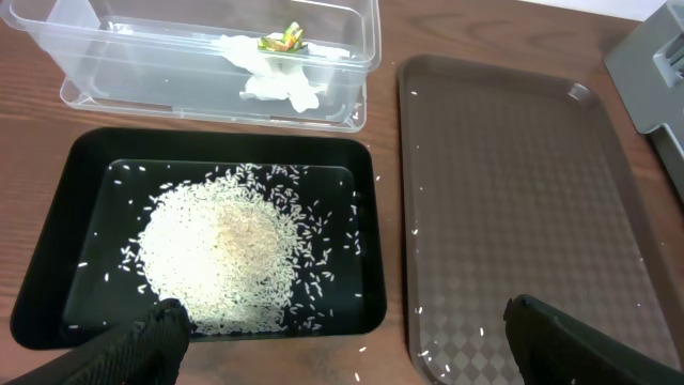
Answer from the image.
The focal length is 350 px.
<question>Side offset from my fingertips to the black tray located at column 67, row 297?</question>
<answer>Left: 22.6 centimeters.</answer>
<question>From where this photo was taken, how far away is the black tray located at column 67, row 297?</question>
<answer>28.1 centimeters.</answer>
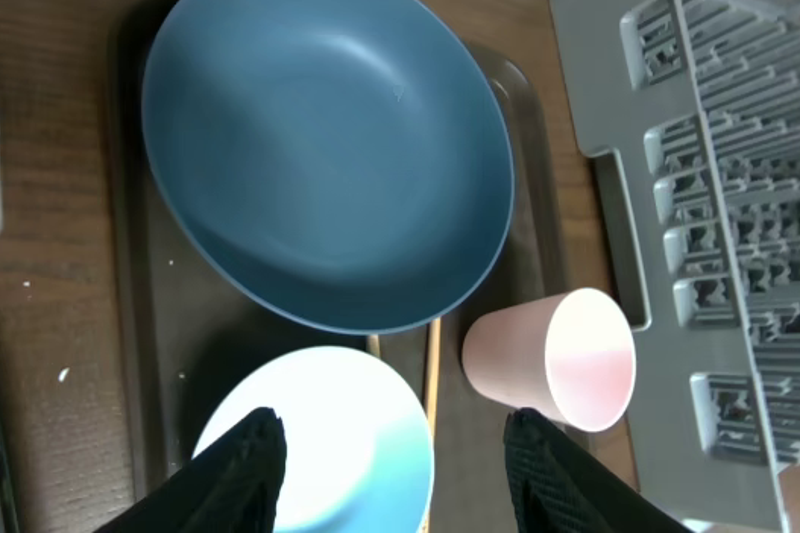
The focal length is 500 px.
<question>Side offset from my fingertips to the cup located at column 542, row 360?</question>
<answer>Right: 7.7 centimeters.</answer>
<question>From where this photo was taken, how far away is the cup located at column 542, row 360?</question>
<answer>25.0 centimeters.</answer>
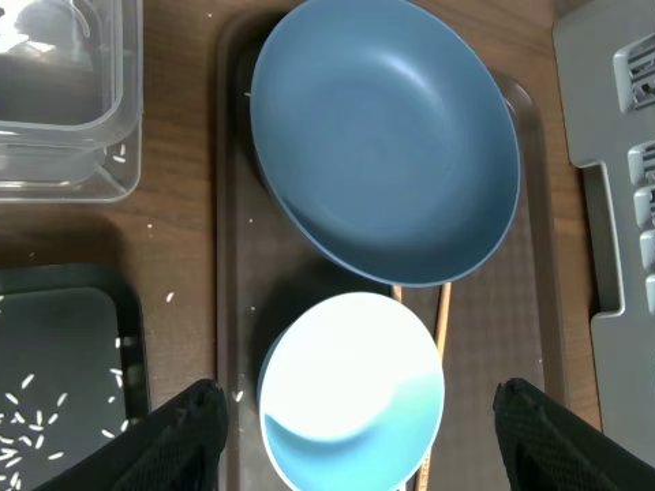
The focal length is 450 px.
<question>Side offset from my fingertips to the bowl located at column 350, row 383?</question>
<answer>Left: 0.5 centimeters.</answer>
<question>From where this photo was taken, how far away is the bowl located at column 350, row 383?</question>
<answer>29.7 centimeters.</answer>
